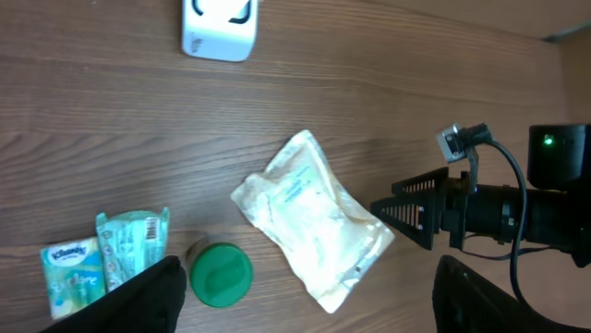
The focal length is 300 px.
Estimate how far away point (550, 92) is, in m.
0.742
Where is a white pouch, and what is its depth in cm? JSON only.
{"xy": [294, 202], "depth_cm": 41.6}
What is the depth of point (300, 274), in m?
0.425
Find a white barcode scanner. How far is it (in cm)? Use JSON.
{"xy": [220, 21], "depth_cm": 36.6}
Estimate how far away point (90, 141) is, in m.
0.356
